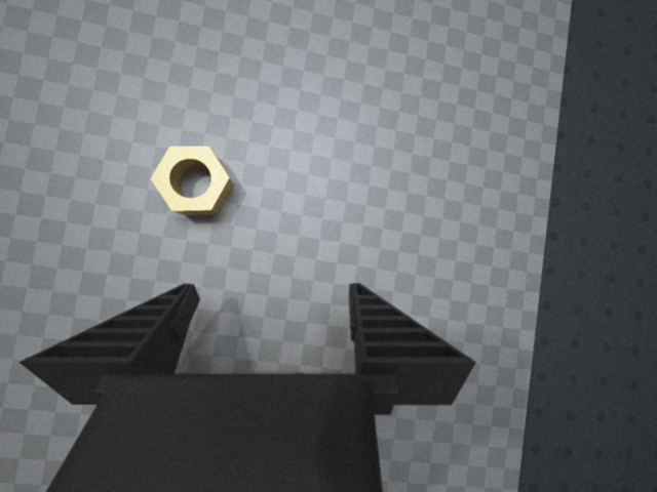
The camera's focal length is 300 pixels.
[request] Does reaching the nut mean moving the hand left or right?
[reply] Left
[request] Does reaching pixel (400, 191) mean moving the hand left or right?
[reply] Right
[request] Does reaching pixel (315, 279) mean moving the hand left or right?
[reply] Right
[request] Distance from the jaw tips to the nut along the approach axis?
[reply] 2.0 inches
[request] how far is the hand from pixel (291, 240) at the finger tips
[reply] 1.7 inches
